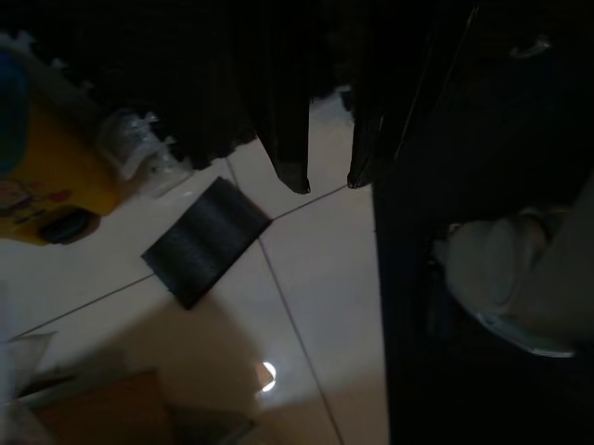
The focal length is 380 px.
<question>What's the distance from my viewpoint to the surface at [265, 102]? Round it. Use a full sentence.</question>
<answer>Judging by eye, the surface at [265, 102] is 7 centimetres from the camera.</answer>
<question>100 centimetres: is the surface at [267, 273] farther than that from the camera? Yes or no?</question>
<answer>no</answer>
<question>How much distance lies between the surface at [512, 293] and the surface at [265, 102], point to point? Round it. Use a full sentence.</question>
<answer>The actual distance between the surface at [512, 293] and the surface at [265, 102] is close to 26 centimetres.</answer>
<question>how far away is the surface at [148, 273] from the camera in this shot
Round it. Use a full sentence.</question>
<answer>The range from the camera to the surface at [148, 273] is 74 centimetres.</answer>
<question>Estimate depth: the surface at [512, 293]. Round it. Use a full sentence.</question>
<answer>The camera is separated from the surface at [512, 293] by 26 centimetres.</answer>
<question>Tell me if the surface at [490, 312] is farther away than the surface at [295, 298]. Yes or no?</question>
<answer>no</answer>
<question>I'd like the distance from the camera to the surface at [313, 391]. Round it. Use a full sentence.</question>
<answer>In camera coordinates, the surface at [313, 391] has a depth of 72 centimetres.</answer>
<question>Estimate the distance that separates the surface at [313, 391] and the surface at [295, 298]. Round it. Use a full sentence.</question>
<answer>The distance from the surface at [313, 391] to the surface at [295, 298] is 18 centimetres.</answer>
